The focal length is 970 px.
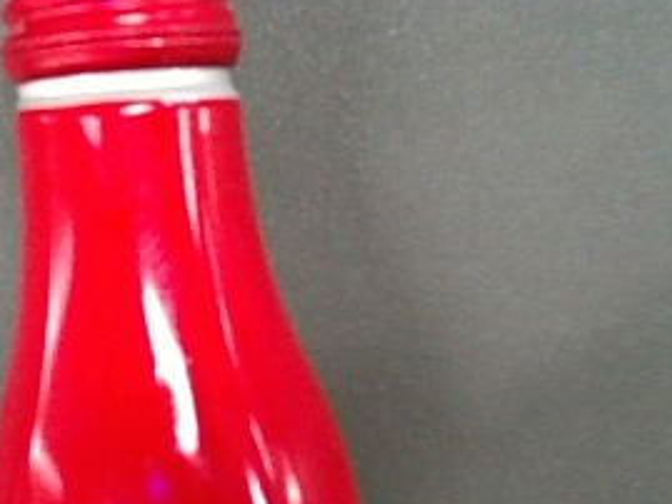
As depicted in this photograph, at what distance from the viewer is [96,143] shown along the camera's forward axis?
0.10m

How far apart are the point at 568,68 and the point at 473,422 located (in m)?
0.05

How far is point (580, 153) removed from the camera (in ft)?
0.48

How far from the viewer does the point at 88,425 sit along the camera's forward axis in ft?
0.33

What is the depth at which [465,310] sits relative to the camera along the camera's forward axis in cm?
14.6

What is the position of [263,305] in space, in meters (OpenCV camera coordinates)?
(-0.008, 0.006, 0.111)

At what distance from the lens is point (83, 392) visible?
0.336ft

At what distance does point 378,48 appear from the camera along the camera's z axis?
0.460 feet

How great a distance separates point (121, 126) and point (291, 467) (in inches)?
1.65

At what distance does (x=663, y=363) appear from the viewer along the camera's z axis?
5.99 inches

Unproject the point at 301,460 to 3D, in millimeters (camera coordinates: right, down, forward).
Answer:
(-4, 24, 109)

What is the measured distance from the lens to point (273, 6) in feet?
0.45

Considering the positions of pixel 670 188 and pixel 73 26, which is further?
pixel 670 188

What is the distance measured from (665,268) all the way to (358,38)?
0.06 m

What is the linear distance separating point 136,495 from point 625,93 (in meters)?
0.09

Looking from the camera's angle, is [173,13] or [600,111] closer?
[173,13]

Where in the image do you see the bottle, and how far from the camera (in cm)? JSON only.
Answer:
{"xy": [153, 495], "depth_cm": 10.1}
